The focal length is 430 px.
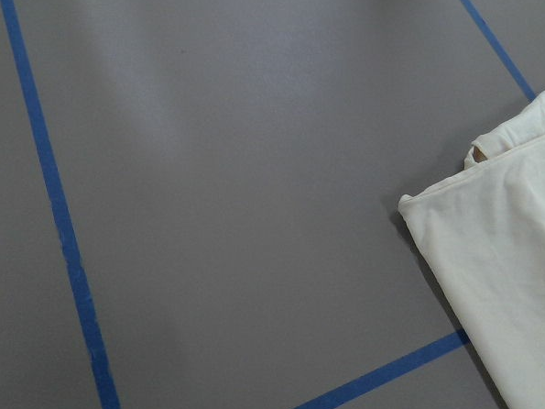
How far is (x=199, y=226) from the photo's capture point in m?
0.30

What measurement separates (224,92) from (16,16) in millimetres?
181

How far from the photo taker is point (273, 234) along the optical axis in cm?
30.3

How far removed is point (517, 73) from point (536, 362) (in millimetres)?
249

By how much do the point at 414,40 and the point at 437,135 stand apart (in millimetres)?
98

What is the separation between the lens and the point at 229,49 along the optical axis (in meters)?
0.36

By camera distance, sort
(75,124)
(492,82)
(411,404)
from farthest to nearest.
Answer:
(492,82), (75,124), (411,404)

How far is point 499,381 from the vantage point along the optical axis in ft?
0.93

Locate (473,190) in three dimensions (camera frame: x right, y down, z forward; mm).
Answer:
(158, -11, 333)

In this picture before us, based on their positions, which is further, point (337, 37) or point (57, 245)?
point (337, 37)

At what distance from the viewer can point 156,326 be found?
273 mm

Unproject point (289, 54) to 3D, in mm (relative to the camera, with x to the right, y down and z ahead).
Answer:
(15, -128, 362)

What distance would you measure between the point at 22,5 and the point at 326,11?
0.26 meters

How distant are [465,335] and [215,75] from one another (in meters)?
0.27

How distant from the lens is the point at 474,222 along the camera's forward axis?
1.060 ft

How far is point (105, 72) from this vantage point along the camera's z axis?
0.34 m

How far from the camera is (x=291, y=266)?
0.971ft

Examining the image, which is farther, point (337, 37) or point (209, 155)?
point (337, 37)

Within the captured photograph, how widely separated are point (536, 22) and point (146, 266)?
0.42 m

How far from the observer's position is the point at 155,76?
0.34 meters

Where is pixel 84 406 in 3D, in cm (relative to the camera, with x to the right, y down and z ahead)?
(-11.1, 11.9, 25.3)

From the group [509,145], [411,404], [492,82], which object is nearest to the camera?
[411,404]

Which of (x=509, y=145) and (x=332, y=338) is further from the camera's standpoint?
(x=509, y=145)
